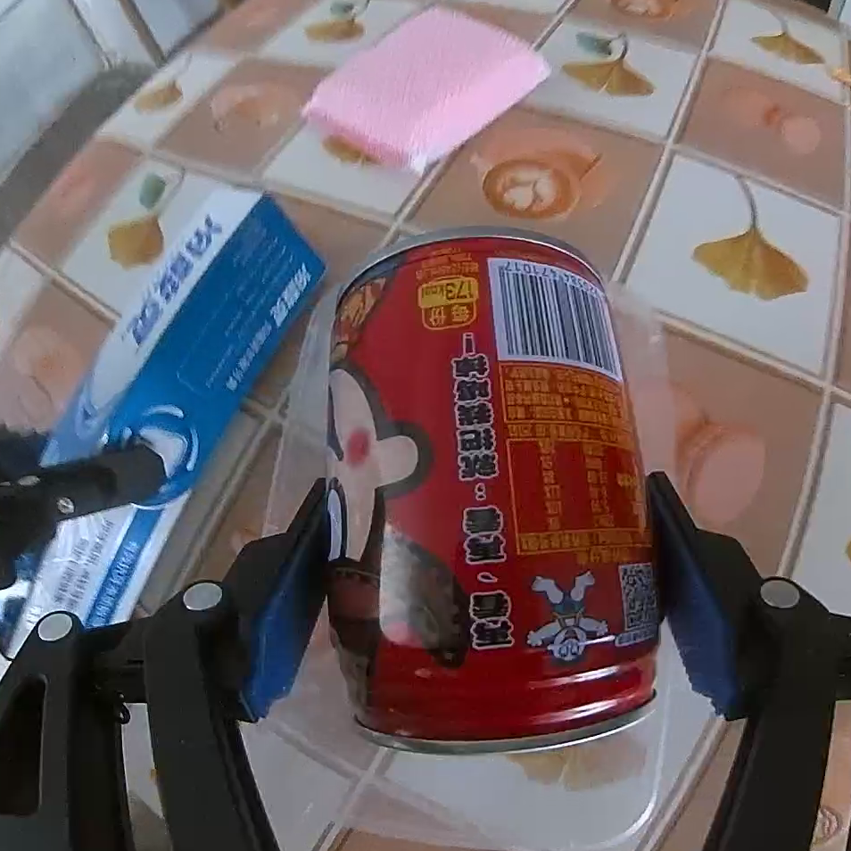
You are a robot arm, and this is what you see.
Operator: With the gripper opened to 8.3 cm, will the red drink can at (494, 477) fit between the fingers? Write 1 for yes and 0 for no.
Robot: 1
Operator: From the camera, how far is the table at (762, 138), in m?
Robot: 0.248 m
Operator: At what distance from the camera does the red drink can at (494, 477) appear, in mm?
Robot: 79 mm
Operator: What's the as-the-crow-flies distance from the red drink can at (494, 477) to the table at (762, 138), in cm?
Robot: 25.7 cm
